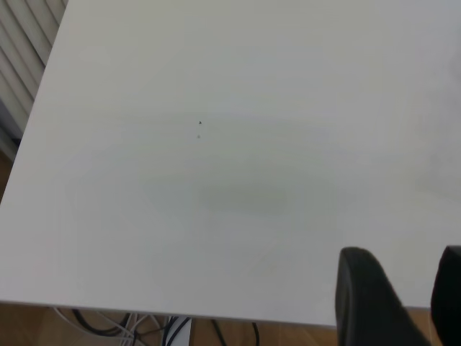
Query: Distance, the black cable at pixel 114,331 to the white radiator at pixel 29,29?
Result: Roughly 685 millimeters.
